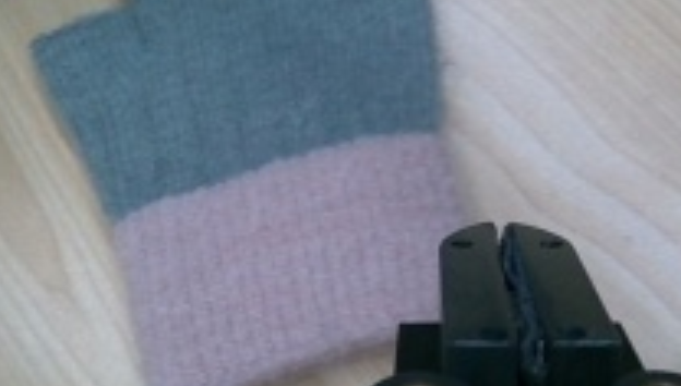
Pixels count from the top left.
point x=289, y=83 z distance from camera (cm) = 19
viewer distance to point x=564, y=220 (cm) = 18
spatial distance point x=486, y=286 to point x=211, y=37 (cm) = 14
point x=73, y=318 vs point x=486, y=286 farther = point x=73, y=318
